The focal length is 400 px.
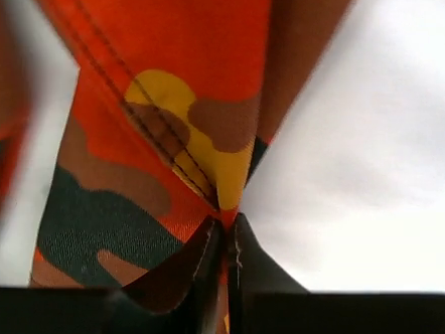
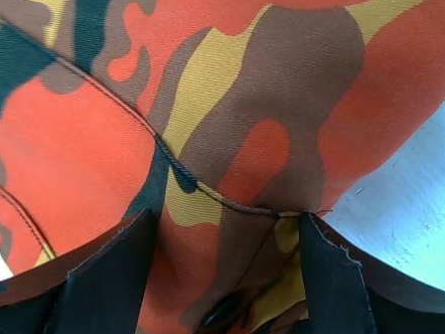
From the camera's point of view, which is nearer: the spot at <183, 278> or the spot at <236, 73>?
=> the spot at <236, 73>
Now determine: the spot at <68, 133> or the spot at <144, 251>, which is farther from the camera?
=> the spot at <68, 133>
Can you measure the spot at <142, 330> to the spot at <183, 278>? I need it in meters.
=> 0.033 metres
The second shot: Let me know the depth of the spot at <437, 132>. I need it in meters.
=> 0.150 metres
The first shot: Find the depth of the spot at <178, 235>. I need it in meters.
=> 0.146 metres
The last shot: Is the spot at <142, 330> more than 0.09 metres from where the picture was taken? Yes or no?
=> yes
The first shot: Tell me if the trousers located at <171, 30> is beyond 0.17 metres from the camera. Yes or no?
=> no
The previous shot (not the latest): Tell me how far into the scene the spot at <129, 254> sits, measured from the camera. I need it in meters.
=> 0.150 metres
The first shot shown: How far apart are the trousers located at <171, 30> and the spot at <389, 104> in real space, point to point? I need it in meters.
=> 0.068 metres
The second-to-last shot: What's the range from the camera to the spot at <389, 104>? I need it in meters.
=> 0.119 metres
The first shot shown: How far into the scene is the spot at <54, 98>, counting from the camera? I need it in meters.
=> 0.123 metres
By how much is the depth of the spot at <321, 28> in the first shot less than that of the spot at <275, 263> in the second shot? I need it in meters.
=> 0.048 metres
